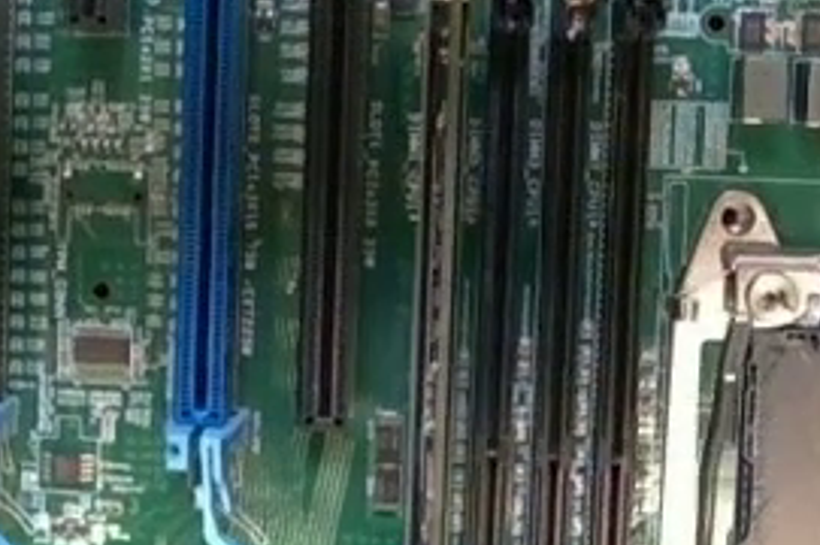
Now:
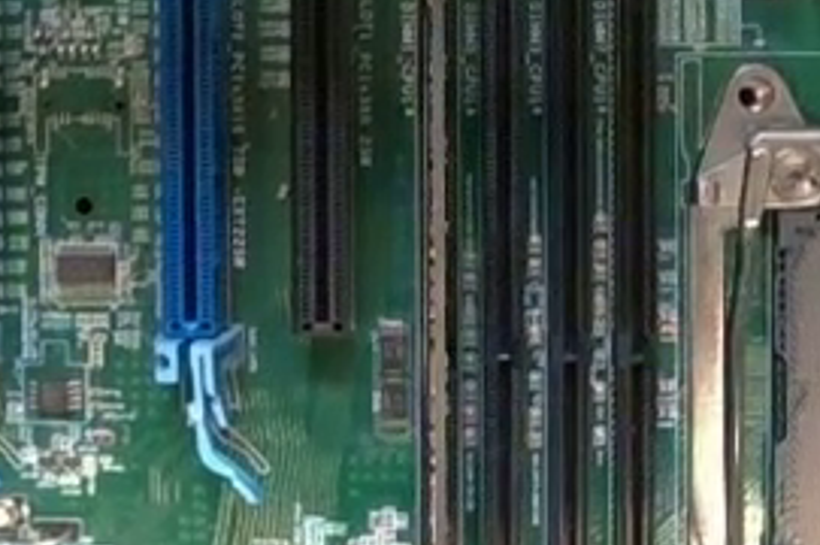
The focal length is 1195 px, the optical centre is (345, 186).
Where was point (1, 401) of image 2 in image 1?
[16, 469]
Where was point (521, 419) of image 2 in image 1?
[505, 508]
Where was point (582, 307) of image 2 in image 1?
[566, 408]
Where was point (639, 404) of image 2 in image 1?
[616, 500]
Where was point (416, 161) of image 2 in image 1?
[417, 266]
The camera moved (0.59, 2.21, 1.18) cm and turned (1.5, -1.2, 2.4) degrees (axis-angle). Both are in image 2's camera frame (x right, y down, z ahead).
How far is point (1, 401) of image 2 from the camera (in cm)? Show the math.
In image 1: (16, 469)
Lens distortion: small
Corrected for the turn = (16, 469) rotated by (-1.5, 1.2, -2.4) degrees = (53, 514)
Parallax in y = 514 - 401 = 113 px
Pixels from centre = 514 - 186 = 328 px
Depth = (focal length * move down - pixels from centre * move ahead) / parallax = (1195 * 2.21 - 328 * 1.18) / 113 = (2640.95 - 387.04) / 113 = 2253.91 / 113 = 19.9 cm
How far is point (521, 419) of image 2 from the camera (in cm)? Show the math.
In image 1: (505, 508)
Lens distortion: small
Corrected for the turn = (505, 508) rotated by (-1.5, 1.2, -2.4) degrees = (546, 535)
Parallax in y = 535 - 419 = 116 px
Pixels from centre = 535 - 186 = 349 px
Depth = (focal length * move down - pixels from centre * move ahead) / parallax = (1195 * 2.21 - 349 * 1.18) / 116 = (2640.95 - 411.82) / 116 = 2229.13 / 116 = 19.2 cm
